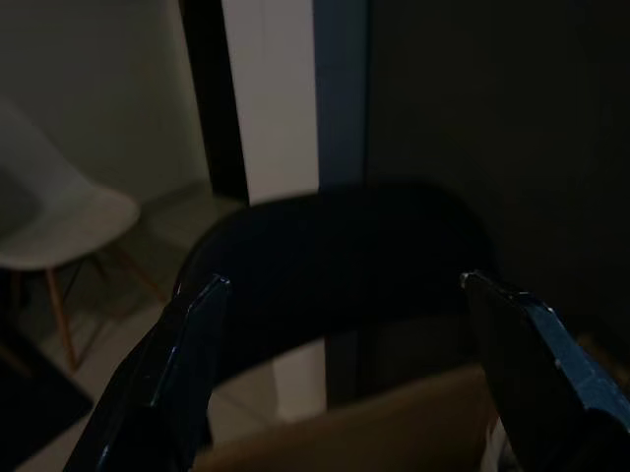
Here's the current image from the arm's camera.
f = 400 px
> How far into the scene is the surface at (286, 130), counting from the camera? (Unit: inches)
Approximately 23.2 inches.
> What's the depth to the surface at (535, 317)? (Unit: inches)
Approximately 3.1 inches.
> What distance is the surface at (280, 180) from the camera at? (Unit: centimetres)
Approximately 64.4 centimetres.
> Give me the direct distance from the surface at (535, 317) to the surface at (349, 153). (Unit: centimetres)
Approximately 57.3 centimetres.
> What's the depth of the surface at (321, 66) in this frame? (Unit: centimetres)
Approximately 52.3 centimetres.
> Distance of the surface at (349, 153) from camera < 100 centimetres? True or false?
True.
